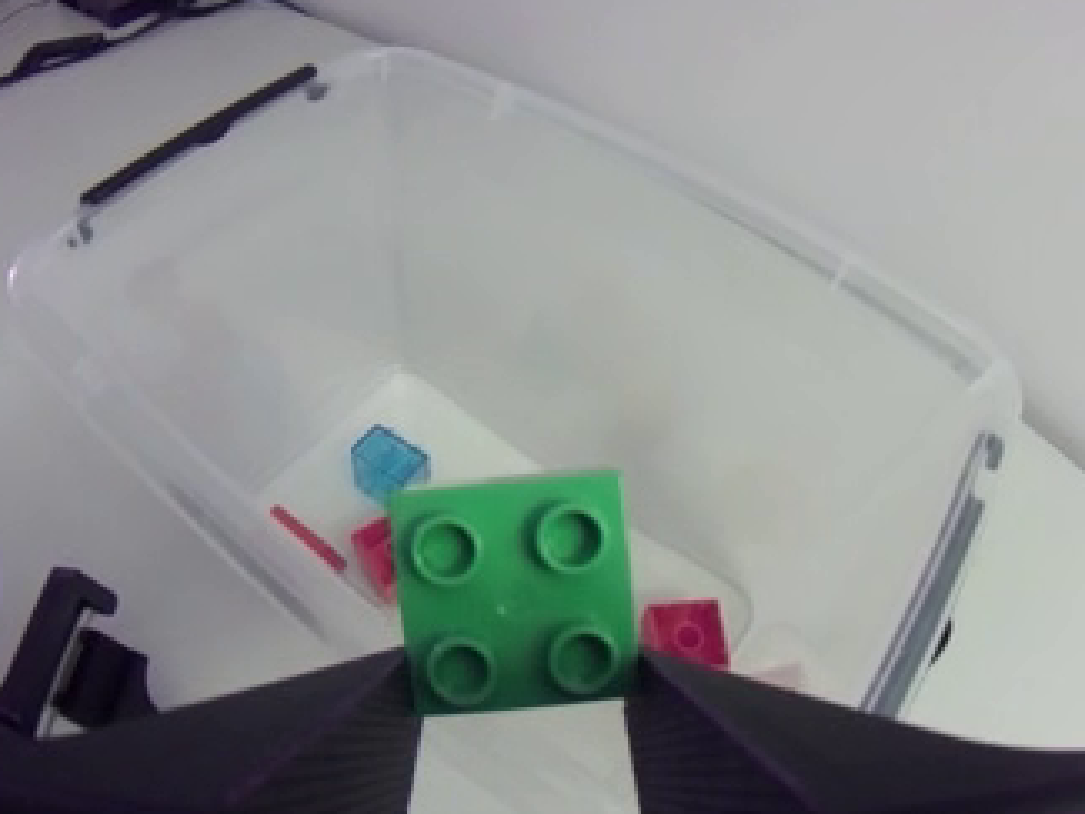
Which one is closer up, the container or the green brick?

the green brick

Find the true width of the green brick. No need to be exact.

about 3 cm

